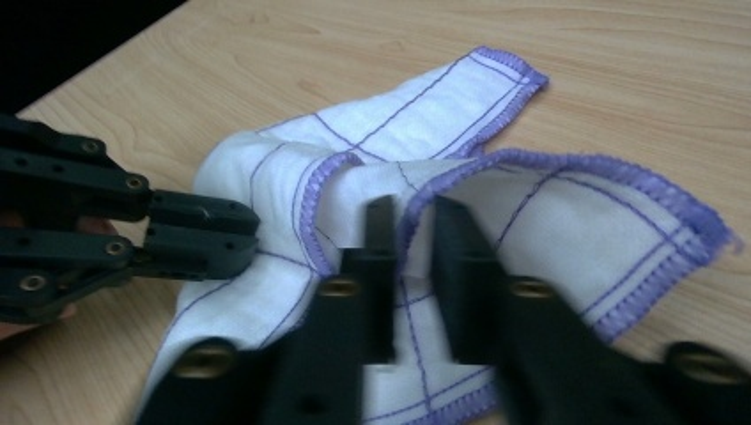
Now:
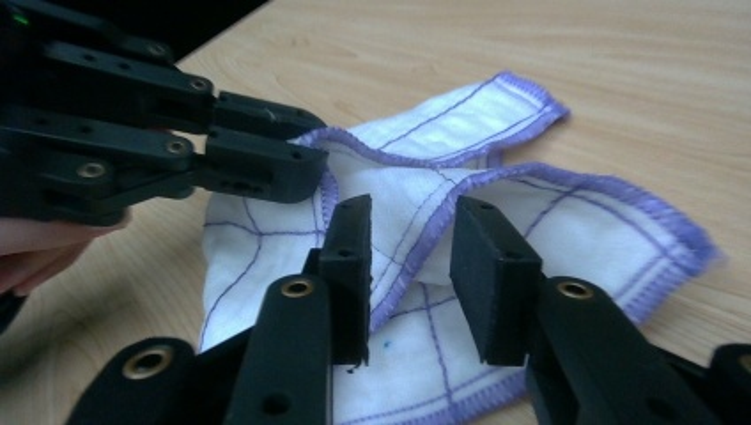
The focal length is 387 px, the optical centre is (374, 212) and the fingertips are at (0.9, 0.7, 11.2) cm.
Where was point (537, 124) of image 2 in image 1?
[515, 103]
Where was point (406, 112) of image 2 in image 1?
[380, 95]
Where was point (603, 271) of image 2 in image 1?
[596, 261]
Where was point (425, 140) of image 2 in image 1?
[403, 135]
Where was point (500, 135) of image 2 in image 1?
[477, 125]
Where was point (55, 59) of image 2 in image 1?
out of view
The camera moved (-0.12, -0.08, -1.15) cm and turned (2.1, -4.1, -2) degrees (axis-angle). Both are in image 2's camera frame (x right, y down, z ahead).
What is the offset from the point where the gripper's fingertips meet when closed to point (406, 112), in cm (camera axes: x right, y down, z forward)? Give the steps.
Same point in image 1: (380, 95)
Lens distortion: small
Corrected for the turn = (380, 95) rotated by (-2.1, 4.1, 2) degrees = (411, 111)
Disparity in x = 411 − 406 = 5 px, too small to triangulate
Depth by eye ≈ 22.6 cm
Right of the camera = (x − centre x) × depth ÷ focal length = (406 − 374) × 22.6 ÷ 387 = 1.9 cm
Down from the camera = (y − centre y) × depth ÷ focal length = (112 − 212) × 22.6 ÷ 387 = -5.8 cm
From the fingertips = (right, down, depth) − fingertips = (1.9, -5.8, 22.6) − (0.9, 0.7, 11.2) = (1.0, -6.5, 11.4) cm
Between the fingers? no
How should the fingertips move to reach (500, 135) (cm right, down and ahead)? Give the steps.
Same point in image 1: (477, 125)
Lens distortion: small
Corrected for the turn = (477, 125) rotated by (-2.1, 4.1, 2) degrees = (509, 142)
Disparity in x = 509 − 500 = 9 px, too small to triangulate
Depth by eye ≈ 19.7 cm
Right of the camera = (x − centre x) × depth ÷ focal length = (500 − 374) × 19.7 ÷ 387 = 6.4 cm
Down from the camera = (y − centre y) × depth ÷ focal length = (135 − 212) × 19.7 ÷ 387 = -3.9 cm
From the fingertips = (right, down, depth) − fingertips = (6.4, -3.9, 19.7) − (0.9, 0.7, 11.2) = (5.5, -4.6, 8.5) cm
Between the fingers? no
